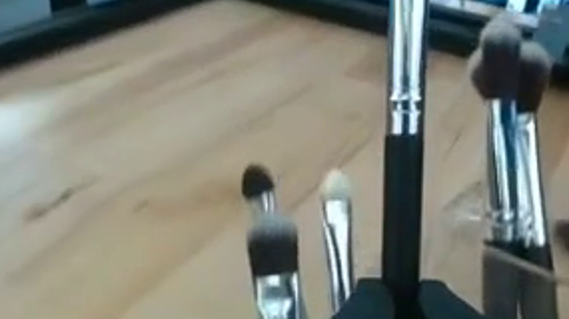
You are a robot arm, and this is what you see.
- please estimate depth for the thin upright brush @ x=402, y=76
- 9.9 cm.
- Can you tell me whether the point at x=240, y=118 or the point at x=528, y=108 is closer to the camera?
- The point at x=528, y=108.
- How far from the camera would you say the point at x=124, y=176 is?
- 35.4 cm.
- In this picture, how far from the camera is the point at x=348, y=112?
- 44.7 cm.
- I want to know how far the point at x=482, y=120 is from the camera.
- 44.9 cm.
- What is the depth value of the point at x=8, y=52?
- 47.0 cm.
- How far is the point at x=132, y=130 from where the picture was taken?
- 40.0 cm.
